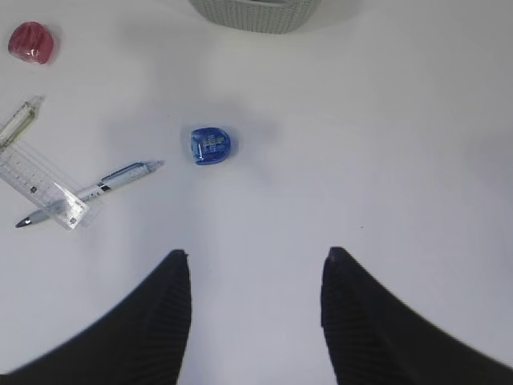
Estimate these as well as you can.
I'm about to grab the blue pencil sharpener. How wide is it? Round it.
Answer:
0.04 meters
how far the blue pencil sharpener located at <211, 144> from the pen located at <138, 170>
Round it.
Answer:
0.08 meters
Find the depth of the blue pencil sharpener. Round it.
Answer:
0.40 meters
